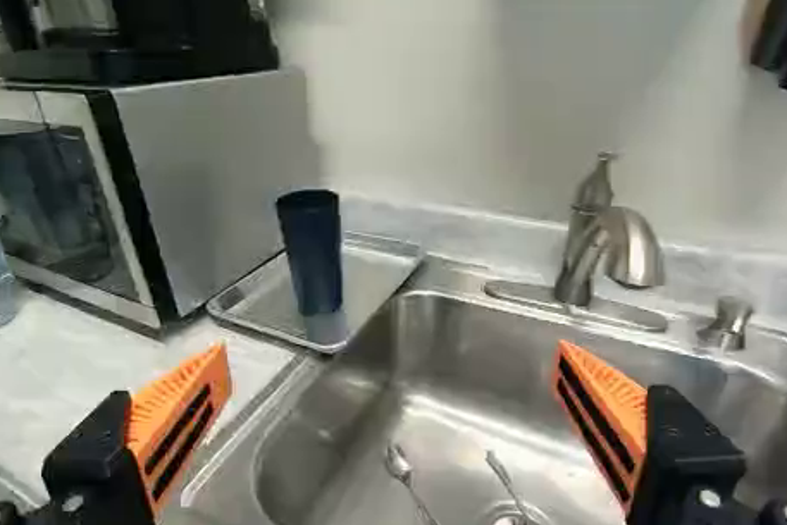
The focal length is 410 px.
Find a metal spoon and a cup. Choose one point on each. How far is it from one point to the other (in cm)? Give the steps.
Metal spoon: at (400, 470), depth ≈ 60.5 cm
Cup: at (309, 216), depth ≈ 52.3 cm
Offset in the image plane ≈ 38.6 cm
Depth offset = 60.5 − 52.3 = 8.2 cm
Distance = √(offset in the image plane² + depth offset²) = √(38.6² + 8.2²) = 39.5 cm
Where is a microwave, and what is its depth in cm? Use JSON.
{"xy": [128, 195], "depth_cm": 45.6}
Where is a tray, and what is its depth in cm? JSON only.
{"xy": [378, 264], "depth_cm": 73.3}
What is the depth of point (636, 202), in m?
0.621
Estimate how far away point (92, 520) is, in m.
0.100
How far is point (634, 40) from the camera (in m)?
0.538
